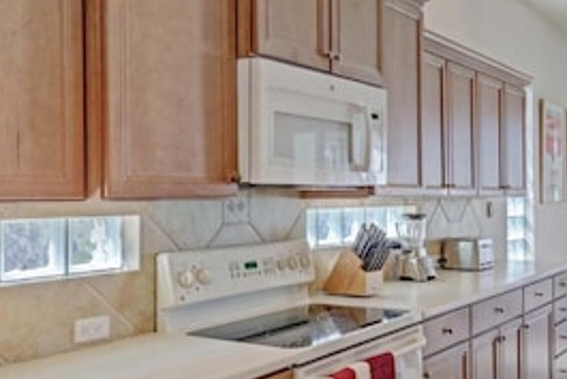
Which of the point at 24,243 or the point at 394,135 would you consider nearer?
the point at 24,243

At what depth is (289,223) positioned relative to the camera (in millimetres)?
3061

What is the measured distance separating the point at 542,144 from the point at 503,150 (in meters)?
1.37

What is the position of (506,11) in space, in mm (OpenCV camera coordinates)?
(1764, -1415, 5123)

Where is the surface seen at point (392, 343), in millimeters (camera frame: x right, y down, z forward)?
(408, 570, 2460)

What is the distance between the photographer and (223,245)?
8.92 ft

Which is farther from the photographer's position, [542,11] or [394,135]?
[542,11]

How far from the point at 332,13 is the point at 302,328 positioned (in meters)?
1.19

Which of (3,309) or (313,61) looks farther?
(313,61)

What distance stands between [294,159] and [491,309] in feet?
4.69

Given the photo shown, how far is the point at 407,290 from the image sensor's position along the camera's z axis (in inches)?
130

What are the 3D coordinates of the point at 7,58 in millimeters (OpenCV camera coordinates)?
(-657, -323, 1869)

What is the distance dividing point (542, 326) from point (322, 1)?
7.81 feet

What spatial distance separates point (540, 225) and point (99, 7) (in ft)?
14.7

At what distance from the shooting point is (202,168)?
227 cm

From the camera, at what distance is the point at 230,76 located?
2.35 metres

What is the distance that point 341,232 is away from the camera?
343cm

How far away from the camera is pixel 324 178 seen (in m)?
2.58

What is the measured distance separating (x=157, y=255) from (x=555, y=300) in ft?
8.65

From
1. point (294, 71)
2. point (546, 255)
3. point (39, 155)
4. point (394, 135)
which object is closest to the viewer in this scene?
point (39, 155)

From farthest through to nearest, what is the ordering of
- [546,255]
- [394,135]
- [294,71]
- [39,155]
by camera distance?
[546,255] > [394,135] > [294,71] > [39,155]

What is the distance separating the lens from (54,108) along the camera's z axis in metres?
1.96

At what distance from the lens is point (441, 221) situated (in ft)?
14.2
